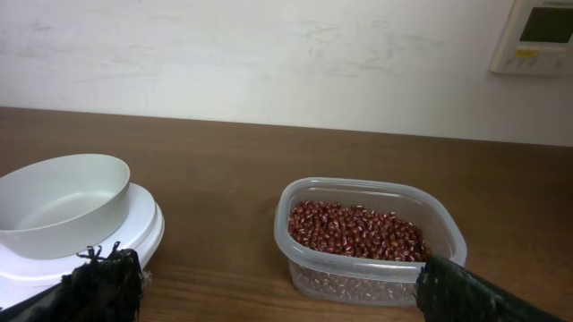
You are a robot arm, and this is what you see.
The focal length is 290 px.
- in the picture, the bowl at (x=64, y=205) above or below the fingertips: above
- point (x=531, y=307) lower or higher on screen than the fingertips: lower
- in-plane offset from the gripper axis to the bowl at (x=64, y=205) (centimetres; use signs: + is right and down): -23.6, 10.1
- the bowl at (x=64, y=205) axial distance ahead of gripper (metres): 0.187
